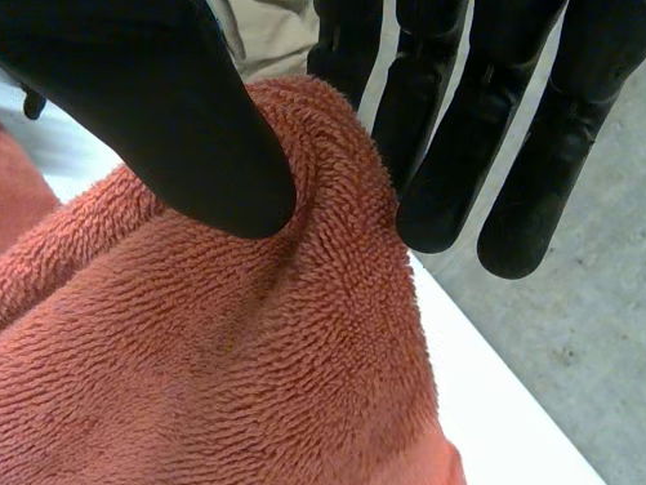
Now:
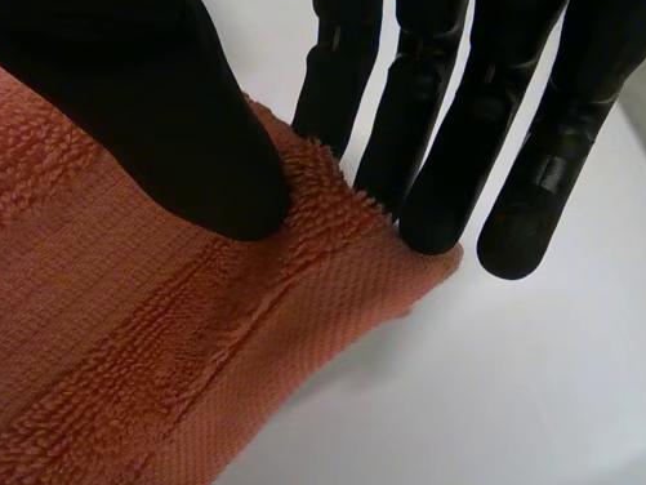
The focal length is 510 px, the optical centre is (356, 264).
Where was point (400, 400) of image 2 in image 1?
out of view
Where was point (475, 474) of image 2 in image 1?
out of view
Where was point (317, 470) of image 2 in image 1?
out of view
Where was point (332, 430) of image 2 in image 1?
out of view
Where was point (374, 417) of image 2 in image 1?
out of view
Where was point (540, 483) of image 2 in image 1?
out of view
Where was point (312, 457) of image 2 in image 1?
out of view
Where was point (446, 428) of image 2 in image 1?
out of view
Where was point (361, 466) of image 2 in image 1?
out of view
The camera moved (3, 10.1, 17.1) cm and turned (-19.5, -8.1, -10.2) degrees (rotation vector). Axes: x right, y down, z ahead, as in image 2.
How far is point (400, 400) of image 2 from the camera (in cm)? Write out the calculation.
In image 1: out of view, so can't triangulate
Depth by eye ≈ 18.4 cm
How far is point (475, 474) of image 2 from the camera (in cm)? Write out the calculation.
In image 1: out of view, so can't triangulate
Depth by eye ≈ 19.0 cm
